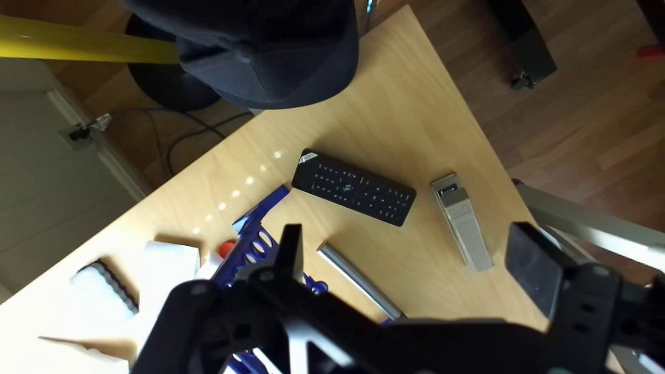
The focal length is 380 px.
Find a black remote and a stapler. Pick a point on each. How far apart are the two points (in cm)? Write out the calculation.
Black remote: at (353, 187), depth: about 49.4 cm
Stapler: at (462, 224), depth: about 47.3 cm
Gap across the image: about 14.1 cm
Depth gap = 49.4 - 47.3 = 2.1 cm
Distance = sqrt(gap across the image^2 + depth gap^2) = sqrt(14.1^2 + 2.1^2) = 14.3 cm
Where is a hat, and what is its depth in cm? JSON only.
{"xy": [280, 57], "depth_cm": 30.1}
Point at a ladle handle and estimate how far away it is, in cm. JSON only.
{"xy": [358, 280], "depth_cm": 54.8}
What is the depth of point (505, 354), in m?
0.085
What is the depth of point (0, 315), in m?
0.639
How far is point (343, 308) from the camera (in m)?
0.092
